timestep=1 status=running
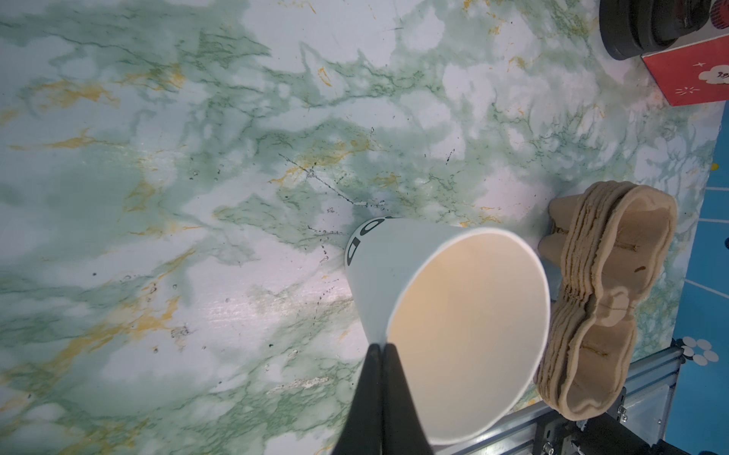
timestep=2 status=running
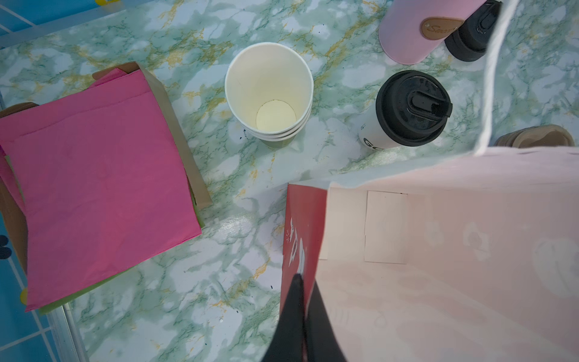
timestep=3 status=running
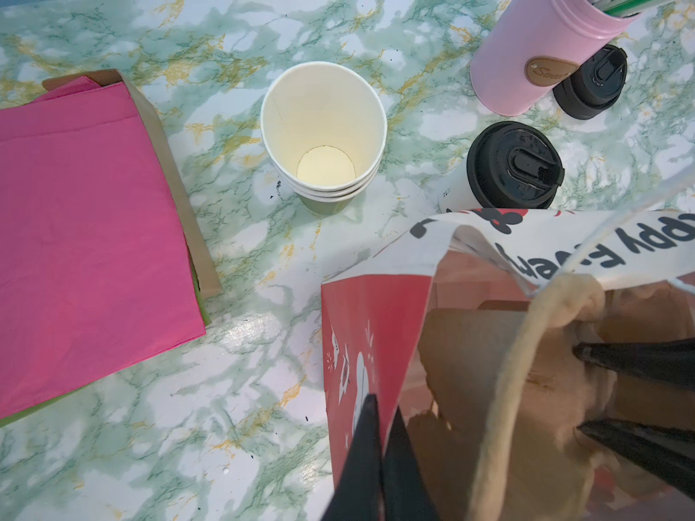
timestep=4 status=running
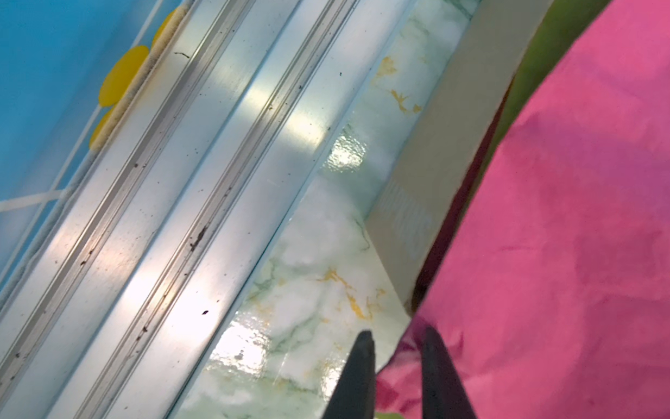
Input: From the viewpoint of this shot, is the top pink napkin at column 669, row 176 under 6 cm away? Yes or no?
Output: no
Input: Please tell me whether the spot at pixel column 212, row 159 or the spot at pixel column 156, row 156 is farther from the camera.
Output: spot at pixel column 156, row 156
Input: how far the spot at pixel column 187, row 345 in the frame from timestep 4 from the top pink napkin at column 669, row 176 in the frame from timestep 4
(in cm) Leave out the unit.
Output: 18.3
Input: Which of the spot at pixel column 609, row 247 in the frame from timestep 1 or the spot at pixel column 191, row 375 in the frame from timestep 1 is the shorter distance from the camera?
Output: spot at pixel column 191, row 375 in the frame from timestep 1
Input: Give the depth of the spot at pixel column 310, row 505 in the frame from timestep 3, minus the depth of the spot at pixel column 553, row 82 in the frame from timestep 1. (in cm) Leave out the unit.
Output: 6.4
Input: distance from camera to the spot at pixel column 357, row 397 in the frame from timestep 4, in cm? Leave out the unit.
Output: 7.8
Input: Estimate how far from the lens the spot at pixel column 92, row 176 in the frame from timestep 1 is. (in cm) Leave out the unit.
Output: 13.6
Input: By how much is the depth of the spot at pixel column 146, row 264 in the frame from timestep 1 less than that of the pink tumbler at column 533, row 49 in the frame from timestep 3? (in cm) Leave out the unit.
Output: 12.9
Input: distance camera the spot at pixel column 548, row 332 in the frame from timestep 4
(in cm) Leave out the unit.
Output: 9.5
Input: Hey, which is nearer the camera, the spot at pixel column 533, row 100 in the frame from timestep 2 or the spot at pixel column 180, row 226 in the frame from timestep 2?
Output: spot at pixel column 180, row 226 in the frame from timestep 2
